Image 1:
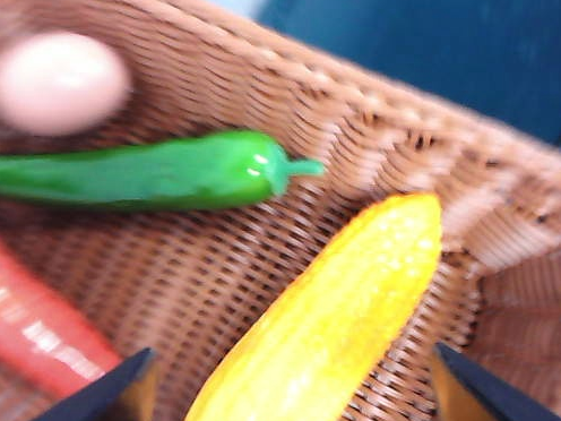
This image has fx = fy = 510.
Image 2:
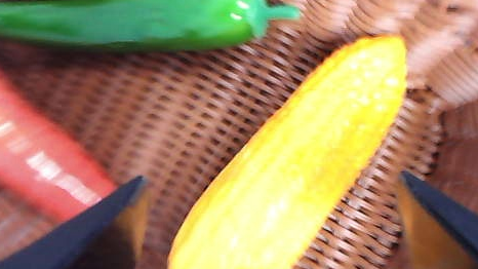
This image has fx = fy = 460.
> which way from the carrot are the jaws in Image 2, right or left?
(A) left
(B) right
B
